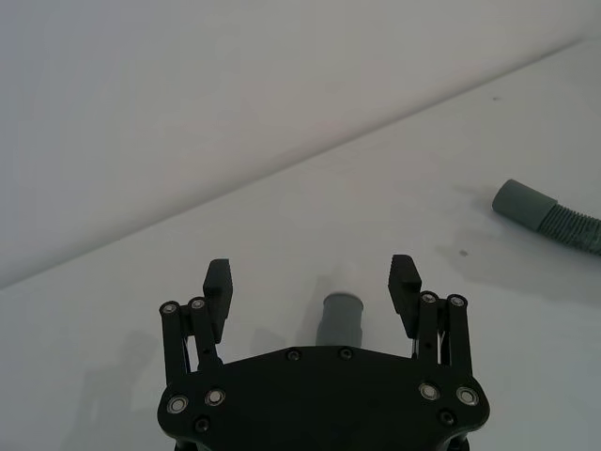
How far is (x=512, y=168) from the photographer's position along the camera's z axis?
0.369 metres

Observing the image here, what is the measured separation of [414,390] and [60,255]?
0.269 metres

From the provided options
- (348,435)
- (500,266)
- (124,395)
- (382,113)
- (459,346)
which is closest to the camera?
(348,435)

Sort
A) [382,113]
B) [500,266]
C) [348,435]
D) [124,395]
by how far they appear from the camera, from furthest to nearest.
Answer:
[382,113]
[500,266]
[124,395]
[348,435]

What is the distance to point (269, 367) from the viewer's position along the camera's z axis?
0.348 ft

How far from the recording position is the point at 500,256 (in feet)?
0.915

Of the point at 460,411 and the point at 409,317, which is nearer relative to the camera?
the point at 460,411

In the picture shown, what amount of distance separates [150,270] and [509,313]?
24.0 centimetres

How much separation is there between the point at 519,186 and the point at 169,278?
0.903ft

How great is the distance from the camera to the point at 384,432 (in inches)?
3.47

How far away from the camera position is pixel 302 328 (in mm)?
221

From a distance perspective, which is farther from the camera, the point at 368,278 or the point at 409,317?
the point at 368,278

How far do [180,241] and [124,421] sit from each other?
0.121 meters

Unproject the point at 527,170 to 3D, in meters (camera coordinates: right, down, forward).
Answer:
(0.229, -0.057, 0.369)

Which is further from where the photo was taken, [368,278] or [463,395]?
[368,278]

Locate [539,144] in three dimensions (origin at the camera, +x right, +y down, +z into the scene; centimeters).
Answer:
(26.9, -9.3, 41.1)

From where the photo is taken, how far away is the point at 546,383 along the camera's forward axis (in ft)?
0.687

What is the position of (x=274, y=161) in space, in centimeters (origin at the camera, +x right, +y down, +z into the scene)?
(-2.4, -6.2, 35.0)

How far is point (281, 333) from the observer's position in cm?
21.8

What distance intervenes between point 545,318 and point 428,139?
21.8cm

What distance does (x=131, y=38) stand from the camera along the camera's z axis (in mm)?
217

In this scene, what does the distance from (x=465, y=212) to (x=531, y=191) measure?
0.051 m

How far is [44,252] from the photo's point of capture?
10.30 inches
